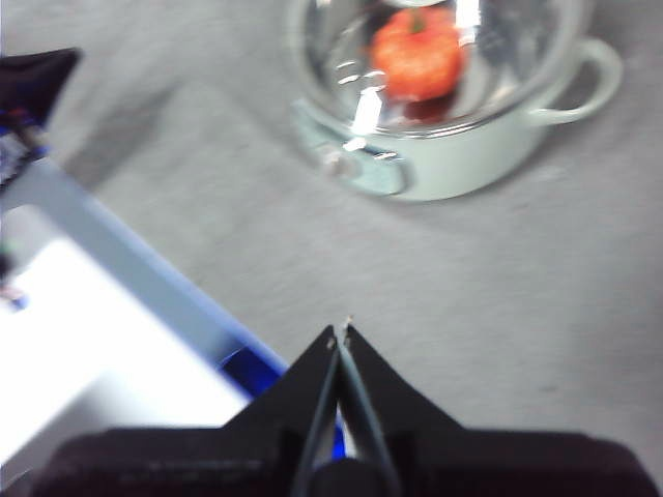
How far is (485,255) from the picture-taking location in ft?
1.426

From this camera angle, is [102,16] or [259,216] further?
[102,16]

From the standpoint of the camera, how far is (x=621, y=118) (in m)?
0.451

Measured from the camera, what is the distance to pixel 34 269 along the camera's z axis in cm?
51.2

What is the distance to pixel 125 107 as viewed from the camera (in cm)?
56.7

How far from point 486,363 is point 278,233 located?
0.771ft

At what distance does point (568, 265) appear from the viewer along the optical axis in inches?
16.47

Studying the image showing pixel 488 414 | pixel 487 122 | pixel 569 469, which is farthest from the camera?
pixel 488 414

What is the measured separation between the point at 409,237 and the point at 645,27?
1.067 feet

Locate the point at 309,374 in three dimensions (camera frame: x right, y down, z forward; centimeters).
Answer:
(-0.6, 2.7, 9.8)

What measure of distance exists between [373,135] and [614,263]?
0.246 m

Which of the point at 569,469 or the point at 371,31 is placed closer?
the point at 569,469

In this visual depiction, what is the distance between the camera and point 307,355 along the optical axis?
0.107 m

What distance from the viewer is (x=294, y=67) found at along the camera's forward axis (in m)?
0.387

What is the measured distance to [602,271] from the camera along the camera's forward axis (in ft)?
1.350

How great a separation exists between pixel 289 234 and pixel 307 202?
3.9cm

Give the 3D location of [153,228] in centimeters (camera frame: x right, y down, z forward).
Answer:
(-20.2, -2.0, 50.8)
